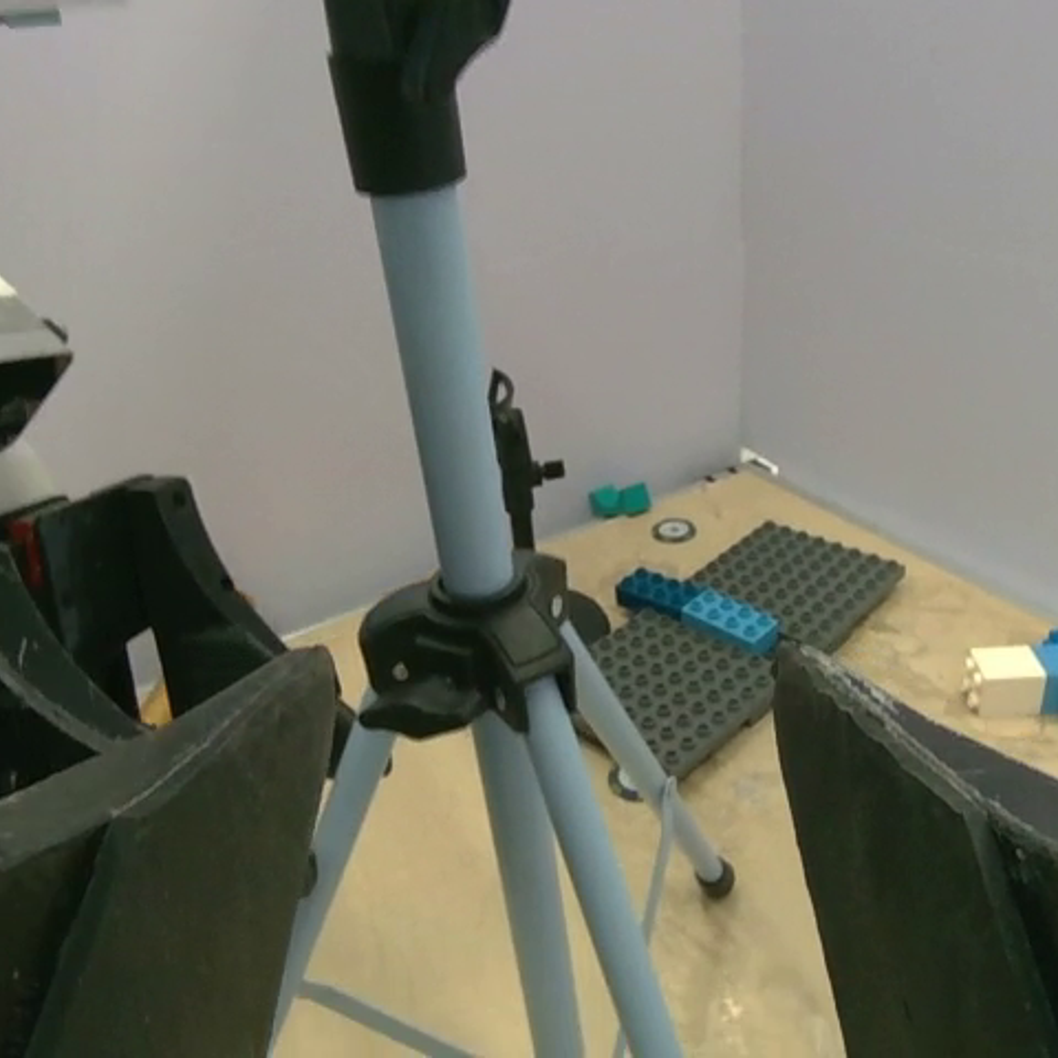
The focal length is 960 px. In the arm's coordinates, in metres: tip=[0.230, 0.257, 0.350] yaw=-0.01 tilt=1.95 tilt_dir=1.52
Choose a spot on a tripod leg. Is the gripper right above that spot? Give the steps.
Tripod leg: at (598, 882)
Going straight down, the gripper lands: below the picture
Error right in the picture ~ 0.003 m
Error up in the picture ~ 0.070 m
Picture right, in the arm's axes = (cos(yaw), sin(yaw)) = (cos(-0.01), sin(-0.01)) = (1.000, -0.010)
Picture up, in the arm's axes = (-sin(yaw), cos(yaw)) = (0.010, 1.000)
Move = error right * picture right + error up * picture up = 0.003 * (1.000, -0.010) + 0.070 * (0.010, 1.000) = (0.004, 0.070) m
Target = tip + move = (0.230, 0.257) + (0.004, 0.070) = (0.234, 0.327) m
Length of the move = sqrt(0.004**2 + 0.070**2) = 0.070 m
Lined up (within 0.02 m)? 0.070 >= 0.02, so no
